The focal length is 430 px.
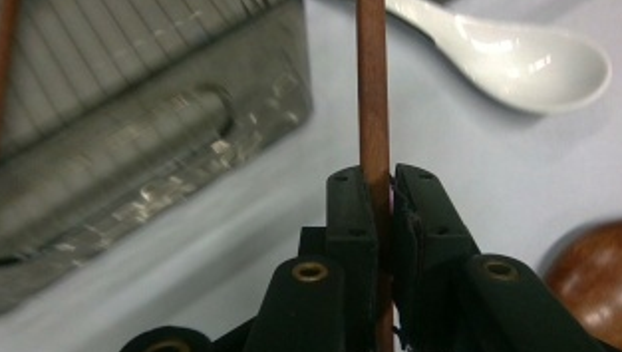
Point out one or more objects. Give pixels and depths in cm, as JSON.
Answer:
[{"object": "brown chopstick", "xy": [372, 90], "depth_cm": 9.9}]

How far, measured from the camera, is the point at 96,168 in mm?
124

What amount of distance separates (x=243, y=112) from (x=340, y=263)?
0.264 feet

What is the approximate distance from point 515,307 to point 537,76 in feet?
0.475

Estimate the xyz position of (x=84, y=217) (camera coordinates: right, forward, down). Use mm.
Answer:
(-72, 142, 13)

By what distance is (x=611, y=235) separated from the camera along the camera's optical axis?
5.89 inches

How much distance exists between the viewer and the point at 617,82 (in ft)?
0.598

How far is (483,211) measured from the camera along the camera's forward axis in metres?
0.167

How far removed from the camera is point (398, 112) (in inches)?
7.23

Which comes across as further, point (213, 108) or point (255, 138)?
point (255, 138)

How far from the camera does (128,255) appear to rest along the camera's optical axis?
0.169 meters

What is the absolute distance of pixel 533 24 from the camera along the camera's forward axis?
0.194 meters

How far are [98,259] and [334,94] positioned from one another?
115mm

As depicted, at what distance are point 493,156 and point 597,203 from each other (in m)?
0.045

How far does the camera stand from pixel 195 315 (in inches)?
6.32

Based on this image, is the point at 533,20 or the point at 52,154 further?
the point at 533,20

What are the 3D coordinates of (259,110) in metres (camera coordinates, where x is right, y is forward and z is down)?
(-0.017, 0.149, -0.022)

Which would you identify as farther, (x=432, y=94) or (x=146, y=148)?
(x=432, y=94)
